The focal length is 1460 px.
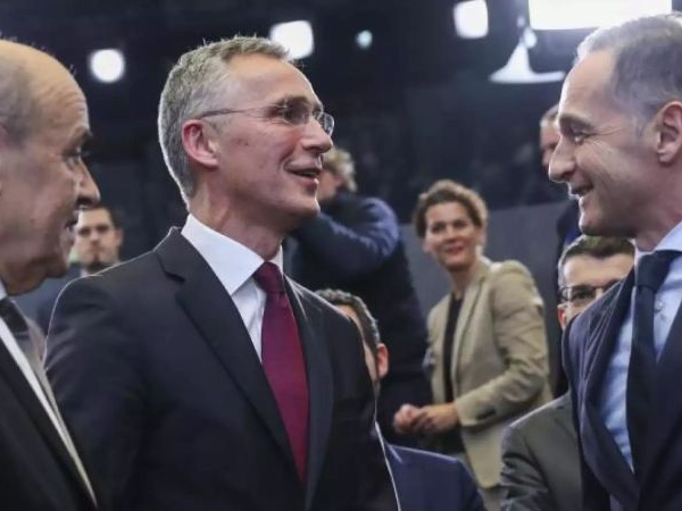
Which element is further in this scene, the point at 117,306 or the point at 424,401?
the point at 424,401

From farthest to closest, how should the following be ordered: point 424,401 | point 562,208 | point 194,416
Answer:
point 562,208 > point 424,401 > point 194,416

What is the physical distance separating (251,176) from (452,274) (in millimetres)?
2275

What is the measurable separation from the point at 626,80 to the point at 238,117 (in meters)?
0.65

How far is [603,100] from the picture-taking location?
207 centimetres

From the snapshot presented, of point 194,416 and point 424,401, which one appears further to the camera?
point 424,401

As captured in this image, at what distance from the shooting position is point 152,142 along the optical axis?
5.80 metres

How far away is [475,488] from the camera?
10.6 feet

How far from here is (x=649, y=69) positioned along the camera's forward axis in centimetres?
206

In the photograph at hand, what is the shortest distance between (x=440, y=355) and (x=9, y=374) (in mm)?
2982

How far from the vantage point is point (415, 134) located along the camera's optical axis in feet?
18.9

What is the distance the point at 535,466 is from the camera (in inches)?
120

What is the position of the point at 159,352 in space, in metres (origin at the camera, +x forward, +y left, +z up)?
(2.13, 0.27, -0.14)

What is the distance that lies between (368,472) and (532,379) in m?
1.99

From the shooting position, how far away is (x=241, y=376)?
2.14m

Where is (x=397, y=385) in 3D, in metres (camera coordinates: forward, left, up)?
(4.40, -0.17, -0.39)

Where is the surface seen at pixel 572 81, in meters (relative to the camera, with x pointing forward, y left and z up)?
(2.13, -0.34, 0.25)

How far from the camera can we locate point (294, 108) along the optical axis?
93.9 inches

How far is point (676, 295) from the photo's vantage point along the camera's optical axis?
6.59 feet

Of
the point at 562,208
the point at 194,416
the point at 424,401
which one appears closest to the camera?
the point at 194,416

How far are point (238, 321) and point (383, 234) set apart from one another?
2224mm

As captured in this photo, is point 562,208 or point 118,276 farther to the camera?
point 562,208

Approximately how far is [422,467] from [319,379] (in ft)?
3.24
